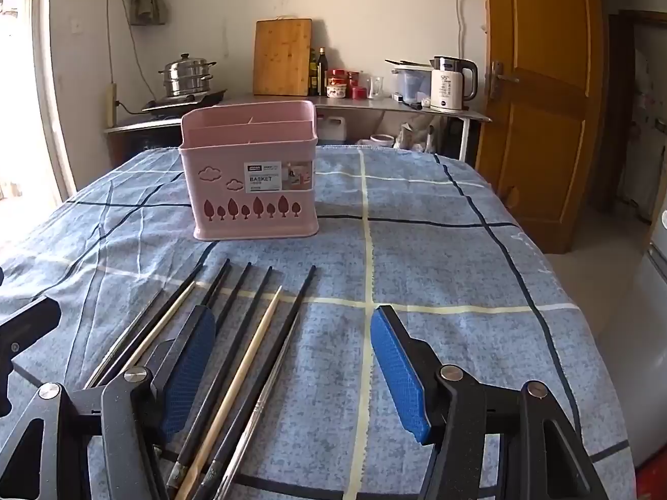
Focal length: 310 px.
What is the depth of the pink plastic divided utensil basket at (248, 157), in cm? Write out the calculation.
Real span ~ 13.6 cm
Edges: (184, 173), (313, 168)
Apparent span = sqrt((313 - 184)**2 + (173 - 168)**2) = 129 px
Distance from the camera = focal length * real span / apparent span = 310 * 13.6 / 129 = 32.7 cm
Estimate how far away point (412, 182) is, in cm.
47.6
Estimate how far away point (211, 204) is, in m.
0.34
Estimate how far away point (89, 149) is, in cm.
127.3
